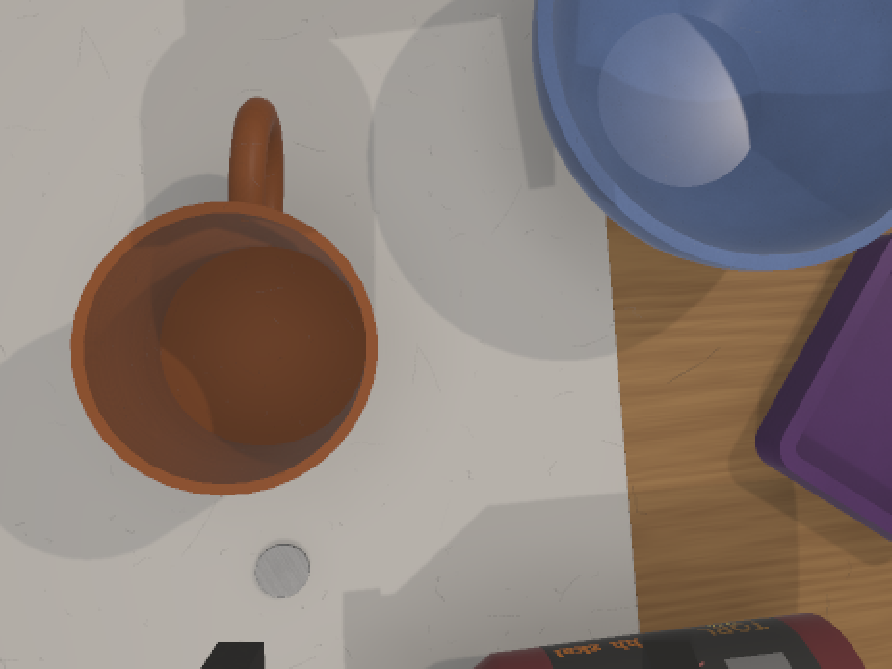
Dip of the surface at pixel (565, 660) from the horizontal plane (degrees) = 83
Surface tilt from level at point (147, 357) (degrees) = 90
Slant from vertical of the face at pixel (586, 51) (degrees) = 43
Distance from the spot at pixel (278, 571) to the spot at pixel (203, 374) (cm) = 7
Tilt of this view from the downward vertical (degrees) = 6
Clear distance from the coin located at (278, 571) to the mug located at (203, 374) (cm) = 3
